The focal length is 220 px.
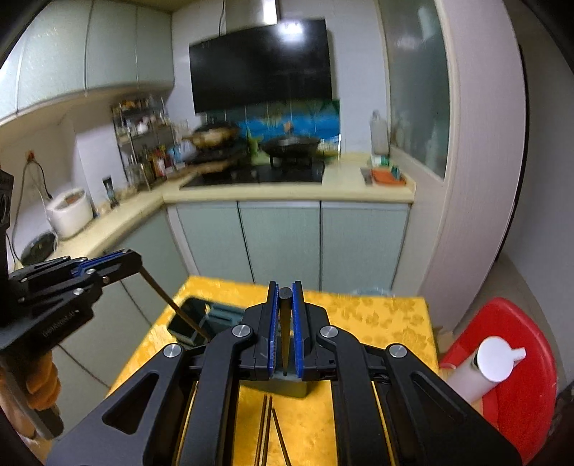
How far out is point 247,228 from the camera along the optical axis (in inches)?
40.24

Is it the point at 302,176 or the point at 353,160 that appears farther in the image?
the point at 353,160

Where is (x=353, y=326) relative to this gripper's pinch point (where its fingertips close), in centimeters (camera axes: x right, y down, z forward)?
(14.9, 16.2, 30.6)

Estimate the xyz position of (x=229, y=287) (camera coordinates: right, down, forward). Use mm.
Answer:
(-151, 143, 575)

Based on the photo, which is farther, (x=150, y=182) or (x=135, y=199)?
(x=150, y=182)

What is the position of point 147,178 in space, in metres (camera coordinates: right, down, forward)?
(-0.828, -0.342, 1.121)

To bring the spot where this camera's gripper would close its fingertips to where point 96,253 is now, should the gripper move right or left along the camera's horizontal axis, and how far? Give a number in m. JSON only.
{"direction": "left", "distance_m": 0.736}

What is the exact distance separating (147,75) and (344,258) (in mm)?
1593

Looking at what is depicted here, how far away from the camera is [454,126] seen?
398 millimetres

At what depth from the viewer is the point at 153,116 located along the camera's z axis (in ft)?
3.71

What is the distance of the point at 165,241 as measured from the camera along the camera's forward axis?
107.8cm

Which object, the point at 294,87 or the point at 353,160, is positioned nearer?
the point at 294,87

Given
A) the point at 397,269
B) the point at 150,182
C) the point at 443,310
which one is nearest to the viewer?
the point at 443,310

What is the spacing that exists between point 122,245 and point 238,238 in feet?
1.86

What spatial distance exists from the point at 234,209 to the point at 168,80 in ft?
3.70

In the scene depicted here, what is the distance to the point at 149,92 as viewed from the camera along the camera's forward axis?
40.72 inches

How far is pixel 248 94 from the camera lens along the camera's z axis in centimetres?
106.5

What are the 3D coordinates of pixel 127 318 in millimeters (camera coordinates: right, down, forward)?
(-722, 385, 771)

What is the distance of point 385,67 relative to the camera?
2.996 ft

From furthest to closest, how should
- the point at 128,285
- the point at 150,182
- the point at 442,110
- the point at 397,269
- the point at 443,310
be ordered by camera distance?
the point at 150,182
the point at 397,269
the point at 128,285
the point at 443,310
the point at 442,110

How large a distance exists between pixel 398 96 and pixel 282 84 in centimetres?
62.7

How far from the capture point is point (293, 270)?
110.6 cm

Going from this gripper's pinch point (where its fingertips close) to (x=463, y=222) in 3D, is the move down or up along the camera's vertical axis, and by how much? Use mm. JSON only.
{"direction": "up", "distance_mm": 74}

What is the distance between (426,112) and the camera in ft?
1.90

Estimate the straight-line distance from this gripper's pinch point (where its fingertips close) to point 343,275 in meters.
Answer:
0.99

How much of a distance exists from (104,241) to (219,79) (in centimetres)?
106.3

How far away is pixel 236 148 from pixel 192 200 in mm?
377
